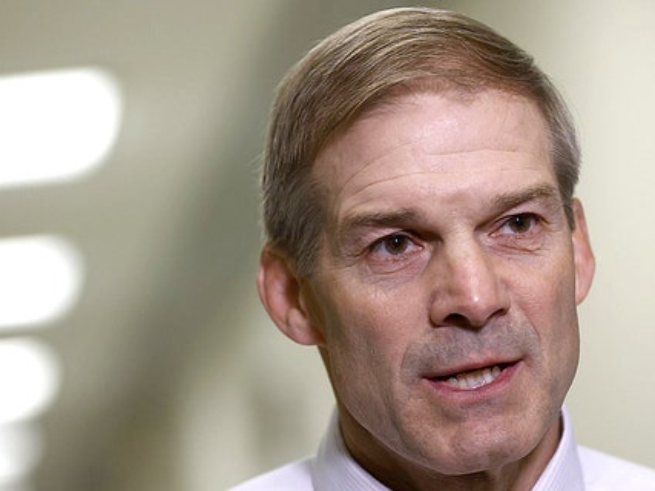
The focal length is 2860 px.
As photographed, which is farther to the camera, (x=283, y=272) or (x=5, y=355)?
(x=5, y=355)

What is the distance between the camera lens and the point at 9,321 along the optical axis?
6.16m

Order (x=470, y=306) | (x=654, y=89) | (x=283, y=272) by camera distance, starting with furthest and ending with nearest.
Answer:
(x=654, y=89), (x=283, y=272), (x=470, y=306)

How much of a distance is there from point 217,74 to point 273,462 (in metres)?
0.85

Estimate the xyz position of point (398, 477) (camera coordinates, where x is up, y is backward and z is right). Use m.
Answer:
(-0.31, -3.79, 0.09)

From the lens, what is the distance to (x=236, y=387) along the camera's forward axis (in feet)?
20.5

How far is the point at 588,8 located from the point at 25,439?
1541 mm

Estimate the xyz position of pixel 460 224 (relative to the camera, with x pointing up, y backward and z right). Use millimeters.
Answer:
(25, -3434, 160)

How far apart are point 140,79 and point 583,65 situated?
1.00 m

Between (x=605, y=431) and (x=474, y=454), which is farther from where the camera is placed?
(x=605, y=431)

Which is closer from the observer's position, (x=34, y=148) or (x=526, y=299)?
(x=526, y=299)

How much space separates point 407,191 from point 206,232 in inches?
110

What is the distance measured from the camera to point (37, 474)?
624 cm

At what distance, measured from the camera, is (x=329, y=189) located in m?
3.66

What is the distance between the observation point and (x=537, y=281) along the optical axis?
3510mm

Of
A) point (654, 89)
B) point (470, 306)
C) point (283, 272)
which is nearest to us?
point (470, 306)

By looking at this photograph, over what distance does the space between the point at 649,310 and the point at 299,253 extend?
2.07 metres

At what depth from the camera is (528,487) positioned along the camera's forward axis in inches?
150

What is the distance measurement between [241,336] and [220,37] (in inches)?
25.7

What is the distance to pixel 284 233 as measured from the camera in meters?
3.88

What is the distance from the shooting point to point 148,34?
20.2 ft

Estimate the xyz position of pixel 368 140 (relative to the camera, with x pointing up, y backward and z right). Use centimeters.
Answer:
(13, -355, 5)

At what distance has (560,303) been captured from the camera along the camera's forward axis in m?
3.55
